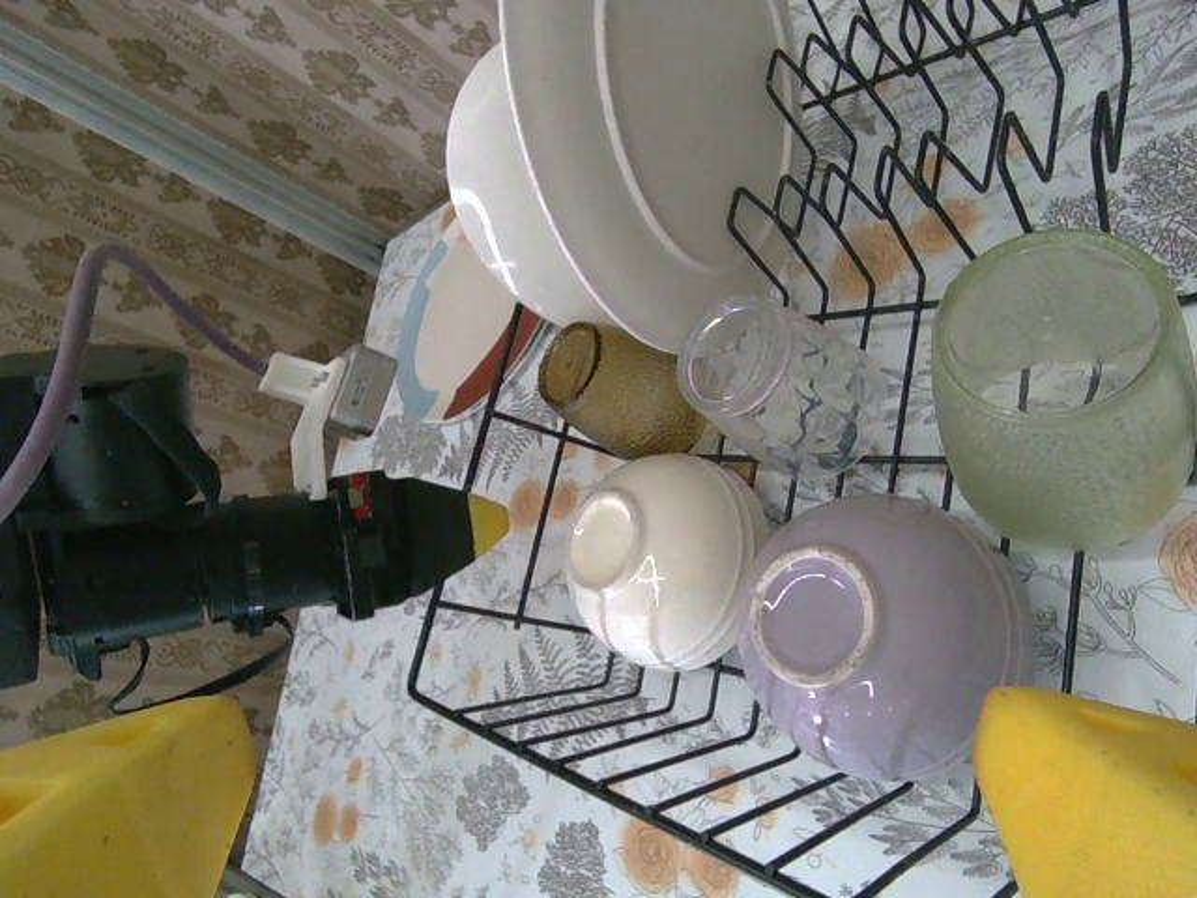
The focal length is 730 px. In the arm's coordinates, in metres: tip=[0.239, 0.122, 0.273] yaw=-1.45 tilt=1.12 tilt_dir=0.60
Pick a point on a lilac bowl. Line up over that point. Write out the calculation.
Lilac bowl: pixel (887, 618)
Going straight down, the gripper lands at: (1117, 786)
Gap right in the picture ~ -0.034 m
Gap up in the picture ~ 0.051 m
Picture right, in the arm's axes = (cos(yaw), sin(yaw)) = (cos(-1.45), sin(-1.45)) = (0.121, -0.993)
Picture up, in the arm's axes = (-sin(yaw), cos(yaw)) = (0.993, 0.121)
Move = gap right * picture right + gap up * picture up = -0.034 * (0.121, -0.993) + 0.051 * (0.993, 0.121) = (0.047, 0.040) m
Target = tip + move = (0.239, 0.122) + (0.047, 0.040) = (0.286, 0.162) m
Distance to move = sqrt(0.047**2 + 0.040**2) = 0.062 m
Lined up already (within 0.02 m)? 0.062 >= 0.02, so no
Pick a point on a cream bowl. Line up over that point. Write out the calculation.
Cream bowl: pixel (666, 534)
Going straight down, the gripper lands at: (1117, 786)
Gap right in the picture ~ -0.132 m
Gap up in the picture ~ 0.112 m
Picture right, in the arm's axes = (cos(yaw), sin(yaw)) = (cos(-1.45), sin(-1.45)) = (0.121, -0.993)
Picture up, in the arm's axes = (-sin(yaw), cos(yaw)) = (0.993, 0.121)
Move = gap right * picture right + gap up * picture up = -0.132 * (0.121, -0.993) + 0.112 * (0.993, 0.121) = (0.095, 0.145) m
Target = tip + move = (0.239, 0.122) + (0.095, 0.145) = (0.334, 0.267) m
Distance to move = sqrt(0.095**2 + 0.145**2) = 0.173 m
Lined up already (within 0.02 m)? 0.173 >= 0.02, so no
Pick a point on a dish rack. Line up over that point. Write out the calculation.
Dish rack: pixel (612, 728)
Going straight down, the gripper lands at: (1117, 786)
Gap right in the picture ~ -0.247 m
Gap up in the picture ~ 0.044 m
Picture right, in the arm's axes = (cos(yaw), sin(yaw)) = (cos(-1.45), sin(-1.45)) = (0.121, -0.993)
Picture up, in the arm's axes = (-sin(yaw), cos(yaw)) = (0.993, 0.121)
Move = gap right * picture right + gap up * picture up = -0.247 * (0.121, -0.993) + 0.044 * (0.993, 0.121) = (0.014, 0.251) m
Target = tip + move = (0.239, 0.122) + (0.014, 0.251) = (0.253, 0.373) m
Distance to move = sqrt(0.014**2 + 0.251**2) = 0.251 m
Lined up already (within 0.02 m)? 0.251 >= 0.02, so no
